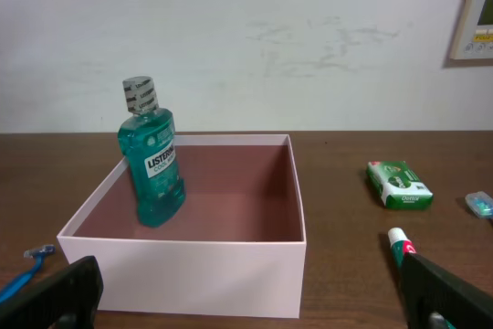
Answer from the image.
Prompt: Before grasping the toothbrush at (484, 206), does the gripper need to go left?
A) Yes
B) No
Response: B

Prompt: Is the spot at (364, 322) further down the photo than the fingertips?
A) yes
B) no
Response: A

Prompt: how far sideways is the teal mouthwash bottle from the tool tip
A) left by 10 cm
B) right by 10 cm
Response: A

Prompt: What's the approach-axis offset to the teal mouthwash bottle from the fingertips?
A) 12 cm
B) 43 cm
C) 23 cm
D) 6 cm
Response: C

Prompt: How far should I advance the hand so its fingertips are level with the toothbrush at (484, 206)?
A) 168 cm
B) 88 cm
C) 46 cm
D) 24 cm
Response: D

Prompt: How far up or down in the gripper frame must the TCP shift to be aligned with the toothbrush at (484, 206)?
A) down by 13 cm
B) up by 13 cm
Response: A

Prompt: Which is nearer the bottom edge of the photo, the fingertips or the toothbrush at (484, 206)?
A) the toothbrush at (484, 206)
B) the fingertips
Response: B

